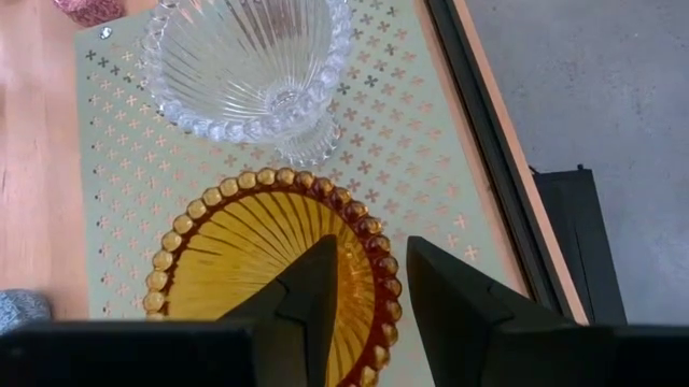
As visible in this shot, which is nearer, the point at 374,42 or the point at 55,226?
the point at 374,42

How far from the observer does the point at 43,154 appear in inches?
14.44

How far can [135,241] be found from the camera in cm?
18.8

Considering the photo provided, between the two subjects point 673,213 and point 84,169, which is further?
point 673,213

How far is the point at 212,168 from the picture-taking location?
7.55 inches

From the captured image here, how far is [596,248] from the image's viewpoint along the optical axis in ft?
1.989

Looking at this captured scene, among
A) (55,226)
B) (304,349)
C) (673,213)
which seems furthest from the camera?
(673,213)

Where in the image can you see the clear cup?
[253,59]

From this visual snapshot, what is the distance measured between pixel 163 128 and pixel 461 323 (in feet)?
0.640

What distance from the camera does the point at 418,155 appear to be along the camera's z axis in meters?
0.184

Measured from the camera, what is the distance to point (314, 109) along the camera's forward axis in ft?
0.337

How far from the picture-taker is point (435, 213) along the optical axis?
0.176 m

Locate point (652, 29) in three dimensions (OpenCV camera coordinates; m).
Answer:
(0.991, -0.524, 1.110)

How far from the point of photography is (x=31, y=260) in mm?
341

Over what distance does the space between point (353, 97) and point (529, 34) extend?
1.234 meters

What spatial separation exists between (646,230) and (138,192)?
1265 millimetres

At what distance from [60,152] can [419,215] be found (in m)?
0.390

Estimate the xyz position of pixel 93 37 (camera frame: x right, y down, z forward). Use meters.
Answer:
(-0.163, -0.101, 0.224)
